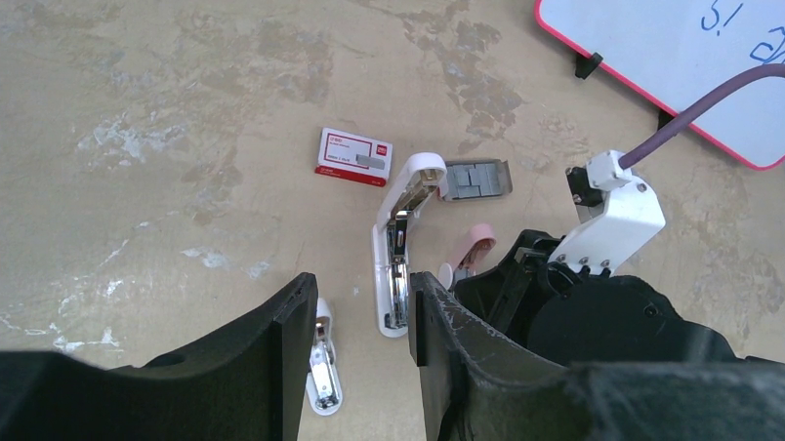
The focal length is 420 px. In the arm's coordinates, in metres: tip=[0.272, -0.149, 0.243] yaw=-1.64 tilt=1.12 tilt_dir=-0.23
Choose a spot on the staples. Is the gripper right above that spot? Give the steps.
Staples: at (477, 180)
Going straight down, the gripper lands at: (292, 306)
Error right in the image ≈ 0.179 m
Error up in the image ≈ 0.132 m
Image right, in the arm's axes = (cos(yaw), sin(yaw)) = (cos(-1.64), sin(-1.64)) = (-0.069, -0.998)
Image up, in the arm's axes = (-sin(yaw), cos(yaw)) = (0.998, -0.069)
Move = error right × image right + error up × image up = 0.179 × (-0.069, -0.998) + 0.132 × (0.998, -0.069) = (0.119, -0.188) m
Goal = tip + move = (0.272, -0.149) + (0.119, -0.188) = (0.391, -0.337) m
Length of the move = √(0.119² + (-0.188)²) = 0.222 m
Lined up (within 0.02 m)? 0.222 ≥ 0.02, so no
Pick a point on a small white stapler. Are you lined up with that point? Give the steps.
Small white stapler: at (322, 374)
Going straight down, the gripper lands at: (292, 306)
Error right in the image ≈ 0.026 m
Error up in the image ≈ -0.053 m
Image right, in the arm's axes = (cos(yaw), sin(yaw)) = (cos(-1.64), sin(-1.64)) = (-0.069, -0.998)
Image up, in the arm's axes = (-sin(yaw), cos(yaw)) = (0.998, -0.069)
Move = error right × image right + error up × image up = 0.026 × (-0.069, -0.998) + (-0.053) × (0.998, -0.069) = (-0.055, -0.022) m
Goal = tip + move = (0.272, -0.149) + (-0.055, -0.022) = (0.217, -0.171) m
Length of the move = √((-0.055)² + (-0.022)²) = 0.059 m
Lined up (within 0.02 m)? 0.059 ≥ 0.02, so no
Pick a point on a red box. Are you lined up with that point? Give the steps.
Red box: at (352, 156)
Going straight down, the gripper lands at: (292, 306)
Error right in the image ≈ 0.044 m
Error up in the image ≈ 0.136 m
Image right, in the arm's axes = (cos(yaw), sin(yaw)) = (cos(-1.64), sin(-1.64)) = (-0.069, -0.998)
Image up, in the arm's axes = (-sin(yaw), cos(yaw)) = (0.998, -0.069)
Move = error right × image right + error up × image up = 0.044 × (-0.069, -0.998) + 0.136 × (0.998, -0.069) = (0.133, -0.053) m
Goal = tip + move = (0.272, -0.149) + (0.133, -0.053) = (0.405, -0.202) m
Length of the move = √(0.133² + (-0.053)²) = 0.143 m
Lined up (within 0.02 m)? 0.143 ≥ 0.02, so no
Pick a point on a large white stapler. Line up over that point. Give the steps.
Large white stapler: at (398, 236)
Going straight down, the gripper lands at: (292, 306)
Error right in the image ≈ 0.081 m
Error up in the image ≈ 0.060 m
Image right, in the arm's axes = (cos(yaw), sin(yaw)) = (cos(-1.64), sin(-1.64)) = (-0.069, -0.998)
Image up, in the arm's axes = (-sin(yaw), cos(yaw)) = (0.998, -0.069)
Move = error right × image right + error up × image up = 0.081 × (-0.069, -0.998) + 0.060 × (0.998, -0.069) = (0.054, -0.085) m
Goal = tip + move = (0.272, -0.149) + (0.054, -0.085) = (0.326, -0.234) m
Length of the move = √(0.054² + (-0.085)²) = 0.101 m
Already lined up (within 0.02 m)? 0.101 ≥ 0.02, so no
